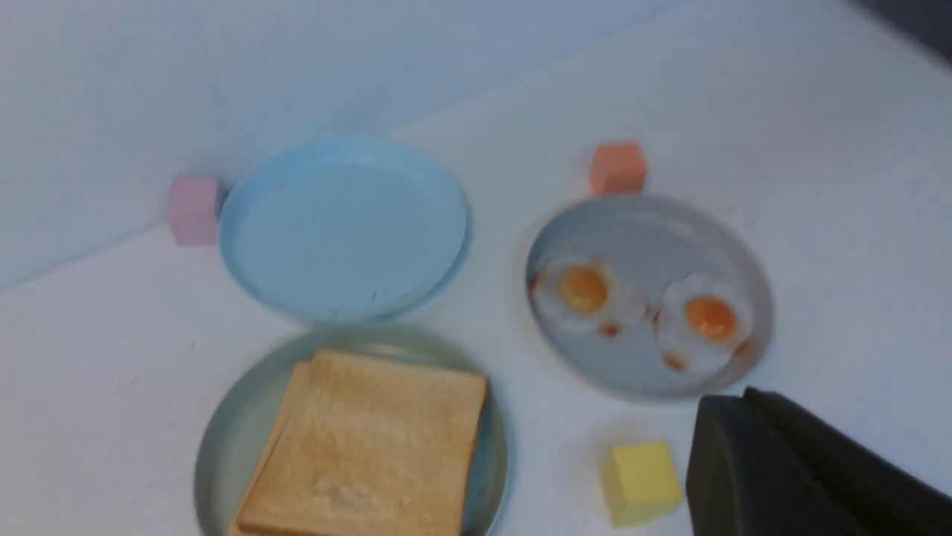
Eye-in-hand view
[request] width check, the fried egg located at column 580, row 292 vs 60 mm: is it wider
Reply YES or NO.
[reply] YES
[request] I'd like the distance from the camera to the slice located at column 365, row 473.
[reply] 367 mm
[request] Which is farther from the spot the photo was taken from, the yellow cube or the fried egg located at column 580, row 292?
[reply] the fried egg
